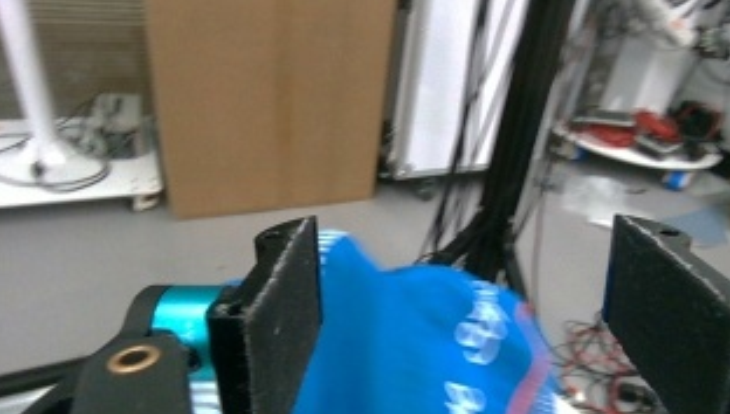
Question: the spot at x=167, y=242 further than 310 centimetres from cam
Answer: no

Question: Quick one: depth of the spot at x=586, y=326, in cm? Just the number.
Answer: 149.9

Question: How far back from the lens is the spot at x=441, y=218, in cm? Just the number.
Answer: 117.2

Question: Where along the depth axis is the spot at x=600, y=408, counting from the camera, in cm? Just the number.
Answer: 122.2

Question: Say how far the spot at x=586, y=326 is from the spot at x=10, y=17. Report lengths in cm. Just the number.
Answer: 192.2

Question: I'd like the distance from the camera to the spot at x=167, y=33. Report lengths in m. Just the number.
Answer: 1.514

